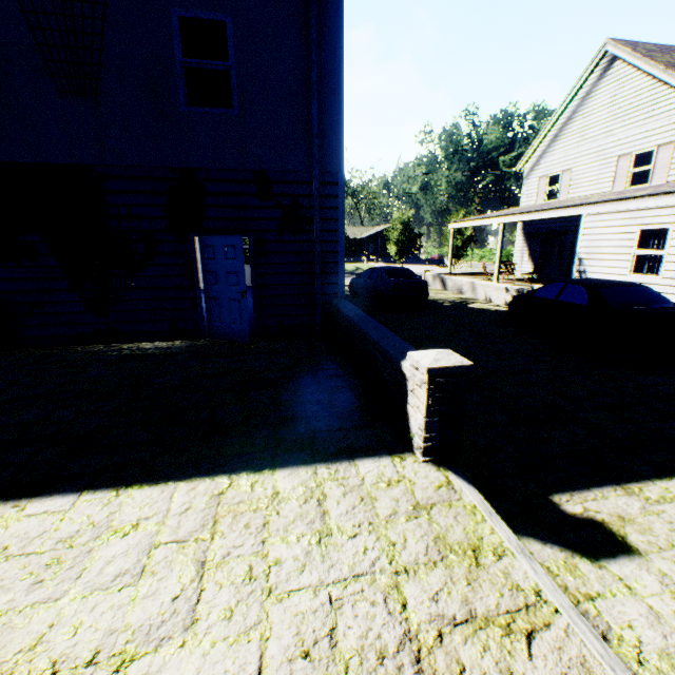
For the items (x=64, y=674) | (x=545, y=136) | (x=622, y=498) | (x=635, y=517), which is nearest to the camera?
(x=64, y=674)

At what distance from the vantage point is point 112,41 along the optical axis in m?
5.94

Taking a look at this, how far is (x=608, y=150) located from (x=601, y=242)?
841cm

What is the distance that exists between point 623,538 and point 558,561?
0.73 meters

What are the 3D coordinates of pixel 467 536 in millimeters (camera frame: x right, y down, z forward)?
(919, 1402, 2381)

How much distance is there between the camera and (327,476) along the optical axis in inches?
119

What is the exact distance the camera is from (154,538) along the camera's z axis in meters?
2.38

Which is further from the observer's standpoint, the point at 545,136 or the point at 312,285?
the point at 545,136

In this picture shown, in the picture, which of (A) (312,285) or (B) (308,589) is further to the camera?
(A) (312,285)

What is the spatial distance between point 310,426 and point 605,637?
277 cm

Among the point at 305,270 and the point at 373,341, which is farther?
the point at 305,270

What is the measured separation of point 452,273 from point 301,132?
59.1 feet

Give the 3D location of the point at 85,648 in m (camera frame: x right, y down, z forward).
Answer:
(-1.29, 1.59, 1.73)

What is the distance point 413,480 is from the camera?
9.70ft

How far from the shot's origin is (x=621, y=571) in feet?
8.32

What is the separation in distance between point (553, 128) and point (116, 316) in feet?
79.6

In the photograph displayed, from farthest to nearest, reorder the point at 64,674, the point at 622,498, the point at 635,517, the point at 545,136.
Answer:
the point at 545,136 > the point at 622,498 > the point at 635,517 > the point at 64,674

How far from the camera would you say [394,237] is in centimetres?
3488

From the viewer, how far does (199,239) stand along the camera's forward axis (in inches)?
275

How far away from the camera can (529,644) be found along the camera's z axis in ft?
5.68

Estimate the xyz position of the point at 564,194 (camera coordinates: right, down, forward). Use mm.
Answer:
(12806, -8052, 19016)

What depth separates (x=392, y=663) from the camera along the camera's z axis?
5.43ft

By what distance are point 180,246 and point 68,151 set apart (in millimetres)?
2440
